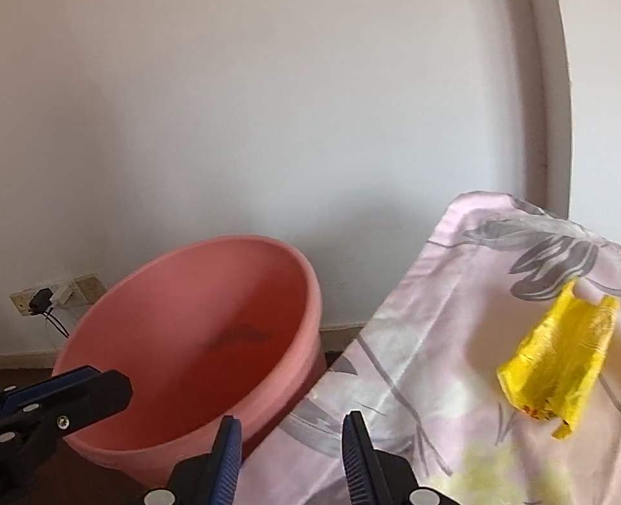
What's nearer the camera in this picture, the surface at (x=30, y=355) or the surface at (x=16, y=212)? The surface at (x=16, y=212).
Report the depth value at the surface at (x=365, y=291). 80.3 centimeters.
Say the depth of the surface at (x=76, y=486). 79.6 centimeters.
